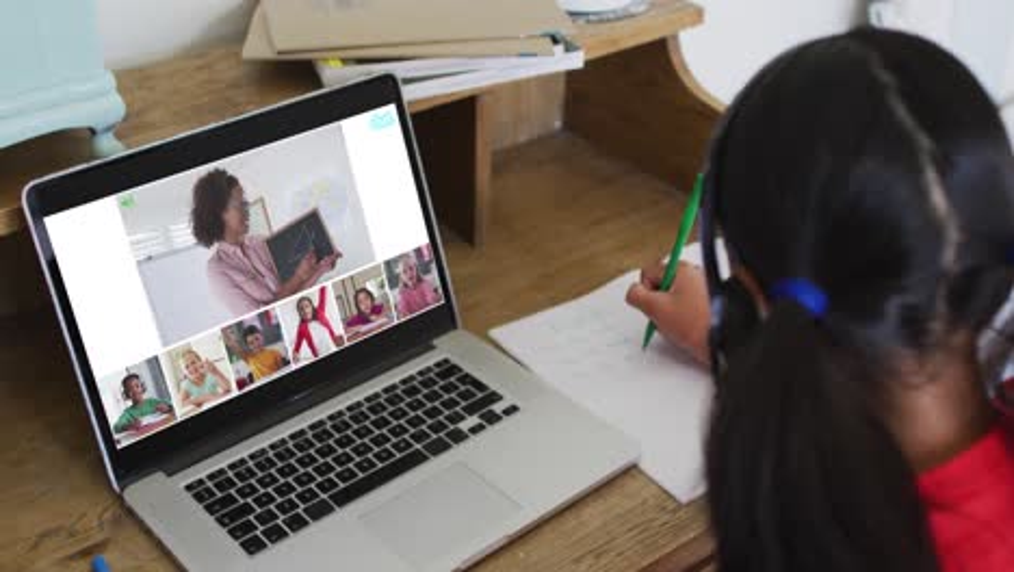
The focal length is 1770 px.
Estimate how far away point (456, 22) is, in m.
1.48
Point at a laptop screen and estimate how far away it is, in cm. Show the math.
Position in the image: (243, 269)
Edges: (83, 343), (417, 191)
Apparent size = sqrt((417 - 83)^2 + (343 - 191)^2) = 367 px
Physical size ≈ 28.7 cm
Distance from the camera = focal length * physical size / apparent size = 1770 * 28.7 / 367 = 138.4 cm
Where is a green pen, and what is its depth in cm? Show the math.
Position in the image: (677, 250)
Edges: (642, 349), (703, 176)
Apparent size = sqrt((703 - 642)^2 + (349 - 176)^2) = 183 px
Physical size ≈ 15.7 cm
Distance from the camera = focal length * physical size / apparent size = 1770 * 15.7 / 183 = 151.9 cm
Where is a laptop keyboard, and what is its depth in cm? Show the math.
Position in the image: (345, 456)
Edges: (215, 516), (492, 391)
Apparent size = sqrt((492 - 215)^2 + (516 - 391)^2) = 304 px
Physical size ≈ 23.3 cm
Distance from the camera = focal length * physical size / apparent size = 1770 * 23.3 / 304 = 135.7 cm
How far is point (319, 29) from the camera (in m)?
1.46
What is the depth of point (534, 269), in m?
1.63
